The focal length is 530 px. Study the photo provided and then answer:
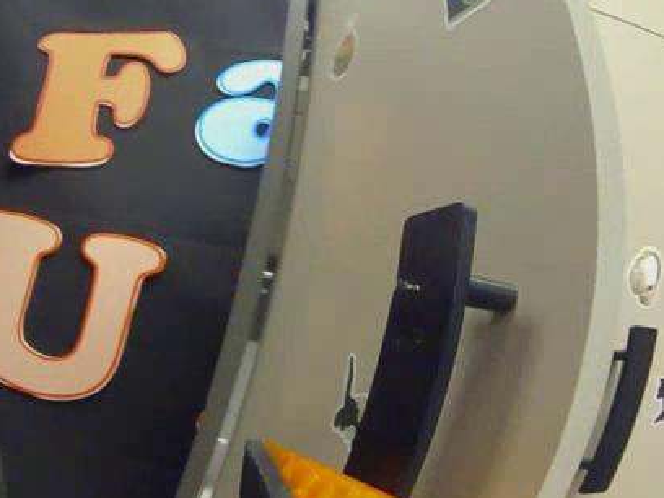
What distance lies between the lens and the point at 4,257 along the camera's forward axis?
0.695 meters

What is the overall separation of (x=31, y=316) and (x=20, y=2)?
747 mm

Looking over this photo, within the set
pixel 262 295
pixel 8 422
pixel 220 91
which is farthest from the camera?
pixel 220 91

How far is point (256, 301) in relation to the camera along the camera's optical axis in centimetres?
33.8

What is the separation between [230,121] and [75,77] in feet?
0.978

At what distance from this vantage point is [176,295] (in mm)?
759

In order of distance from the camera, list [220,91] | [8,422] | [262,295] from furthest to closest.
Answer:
[220,91], [8,422], [262,295]

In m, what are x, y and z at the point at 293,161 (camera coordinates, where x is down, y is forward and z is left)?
(-0.069, 0.366, 0.026)

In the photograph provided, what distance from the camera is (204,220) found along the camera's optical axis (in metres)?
0.789

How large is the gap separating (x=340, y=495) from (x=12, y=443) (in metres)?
0.800

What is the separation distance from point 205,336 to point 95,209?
287 millimetres

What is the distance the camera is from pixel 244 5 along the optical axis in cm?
91.3

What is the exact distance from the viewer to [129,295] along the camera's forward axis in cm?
73.4

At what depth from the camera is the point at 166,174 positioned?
789 mm

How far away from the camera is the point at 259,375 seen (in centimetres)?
32.8

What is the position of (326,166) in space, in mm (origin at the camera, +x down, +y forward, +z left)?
(-56, 318, 2)

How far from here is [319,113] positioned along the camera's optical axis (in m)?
0.350

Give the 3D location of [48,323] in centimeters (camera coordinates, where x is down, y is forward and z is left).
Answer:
(13.7, 70.1, 42.5)

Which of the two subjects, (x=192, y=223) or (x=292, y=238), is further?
(x=192, y=223)

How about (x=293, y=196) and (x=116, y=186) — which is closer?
(x=293, y=196)

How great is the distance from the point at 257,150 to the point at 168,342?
0.378 m

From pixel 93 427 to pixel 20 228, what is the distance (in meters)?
0.384

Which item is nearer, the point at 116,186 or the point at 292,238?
the point at 292,238
